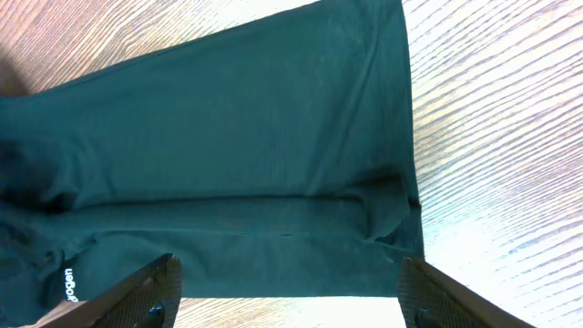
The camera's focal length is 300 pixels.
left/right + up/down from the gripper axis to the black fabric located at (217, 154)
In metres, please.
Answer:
0.08 meters to the left, 0.05 meters down
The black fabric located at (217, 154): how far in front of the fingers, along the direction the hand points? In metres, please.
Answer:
Roughly 0.22 meters
